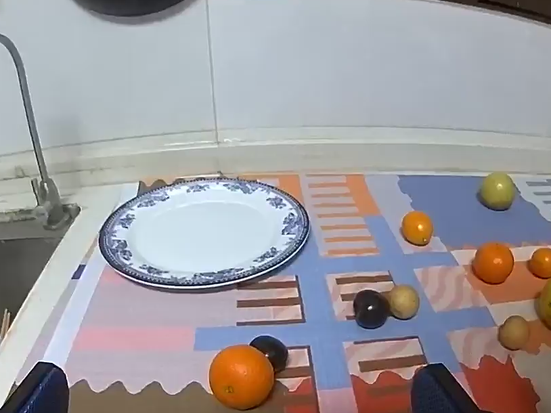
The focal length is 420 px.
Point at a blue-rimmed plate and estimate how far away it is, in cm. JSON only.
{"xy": [193, 232], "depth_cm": 43.7}
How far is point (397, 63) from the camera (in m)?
0.490
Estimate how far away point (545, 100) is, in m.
0.500
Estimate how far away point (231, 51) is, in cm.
48.8
